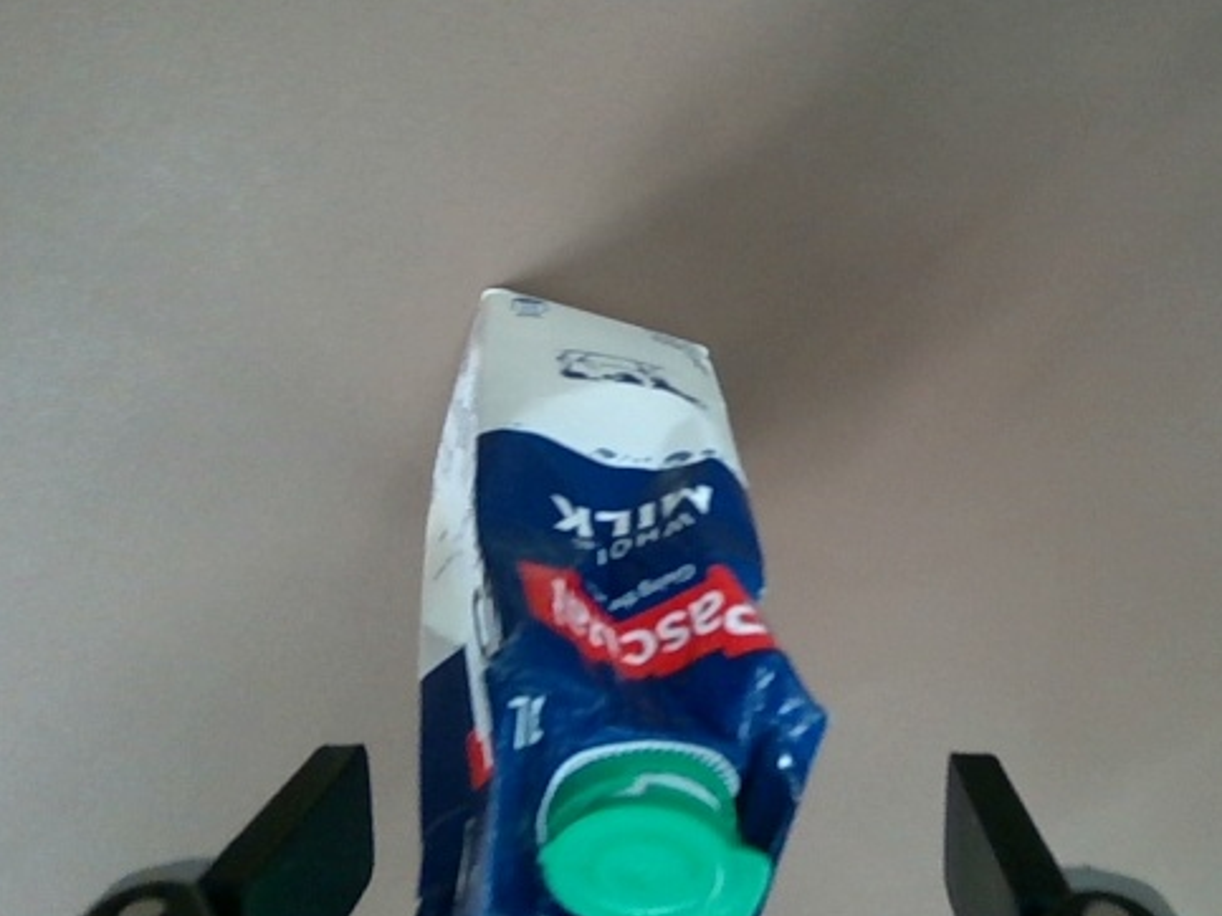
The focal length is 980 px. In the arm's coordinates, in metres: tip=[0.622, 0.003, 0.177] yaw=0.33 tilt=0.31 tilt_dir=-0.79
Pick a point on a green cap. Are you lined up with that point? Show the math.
Green cap: pixel (643, 854)
Going straight down, the gripper lands at: (668, 777)
Offset right in the picture ≈ -0.005 m
Offset up in the picture ≈ -0.002 m
Picture right, in the arm's axes = (cos(yaw), sin(yaw)) = (cos(0.33), sin(0.33)) = (0.946, 0.324)
Picture up, in the arm's axes = (-sin(yaw), cos(yaw)) = (-0.324, 0.946)
Move = offset right × picture right + offset up × picture up = -0.005 × (0.946, 0.324) + (-0.002) × (-0.324, 0.946) = (-0.004, -0.004) m
New position = tip + move = (0.622, 0.003) + (-0.004, -0.004) = (0.618, -0.001) m
Distance to move = √((-0.004)² + (-0.004)²) = 0.006 m
Lined up (within 0.02 m)? 0.006 < 0.02, so yes
